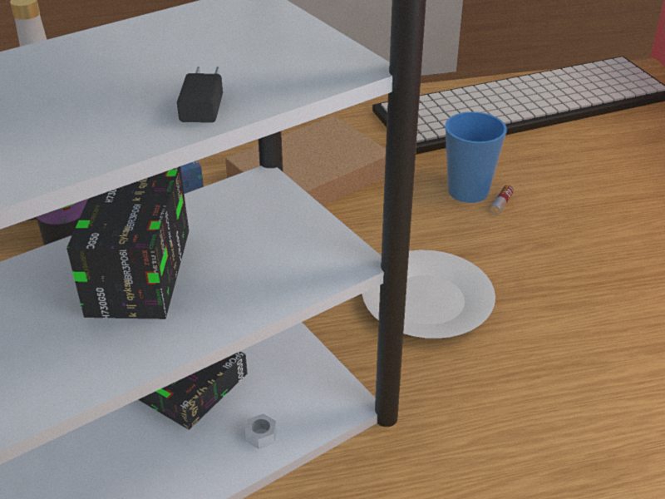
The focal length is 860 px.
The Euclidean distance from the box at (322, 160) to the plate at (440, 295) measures 26.2 cm.
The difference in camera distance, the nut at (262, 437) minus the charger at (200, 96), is 23.3 cm.
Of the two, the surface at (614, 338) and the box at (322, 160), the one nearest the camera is the surface at (614, 338).
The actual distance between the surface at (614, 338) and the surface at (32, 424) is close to 58.8 cm.
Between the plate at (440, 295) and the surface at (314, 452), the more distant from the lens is the plate at (440, 295).
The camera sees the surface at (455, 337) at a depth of 89.2 cm.
